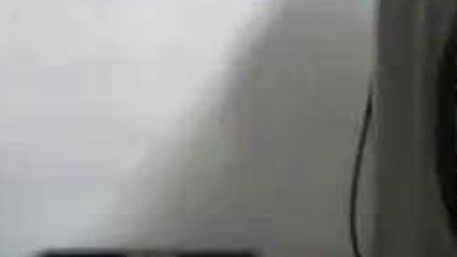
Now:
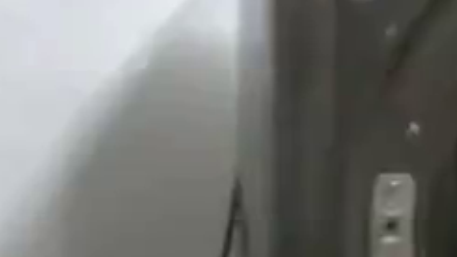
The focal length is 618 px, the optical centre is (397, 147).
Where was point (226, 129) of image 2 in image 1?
[364, 38]
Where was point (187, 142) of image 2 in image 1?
[330, 49]
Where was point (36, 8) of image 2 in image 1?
out of view
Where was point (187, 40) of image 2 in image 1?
out of view
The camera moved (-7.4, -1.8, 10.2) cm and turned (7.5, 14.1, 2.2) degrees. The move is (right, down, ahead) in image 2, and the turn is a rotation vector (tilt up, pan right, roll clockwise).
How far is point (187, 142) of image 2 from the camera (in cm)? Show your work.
In image 1: (330, 49)
Lens distortion: small
Corrected for the turn = (330, 49) rotated by (-7.5, -14.1, -2.2) degrees = (168, 133)
Parallax in x = 168 − 187 = -19 px
Pixels from centre = 168 − 397 = -229 px
Depth = (focal length × move right − pixels from centre × move ahead) ÷ parallax = (618 × (-7.4) − (-229) × 10.2) ÷ (-19) = (-4573.2 − (-2335.8)) ÷ (-19) = -2237.4 ÷ (-19) = 117.8 cm
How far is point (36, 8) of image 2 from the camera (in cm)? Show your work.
In image 1: out of view, so can't triangulate
Estimated depth ≈ 109.9 cm
